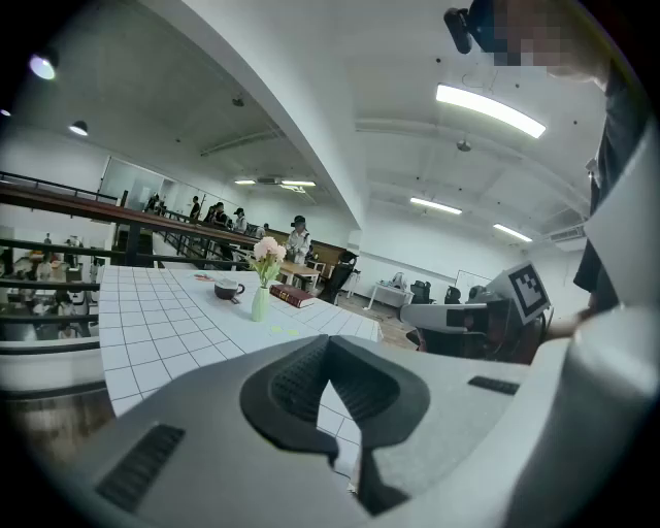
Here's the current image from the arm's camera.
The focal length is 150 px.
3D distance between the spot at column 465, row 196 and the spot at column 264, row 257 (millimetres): 4694
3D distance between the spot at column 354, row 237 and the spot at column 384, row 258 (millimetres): 1122
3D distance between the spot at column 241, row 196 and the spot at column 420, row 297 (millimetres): 7397
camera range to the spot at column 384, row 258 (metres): 4.469
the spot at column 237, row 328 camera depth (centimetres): 42.7
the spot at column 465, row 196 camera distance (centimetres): 300.6
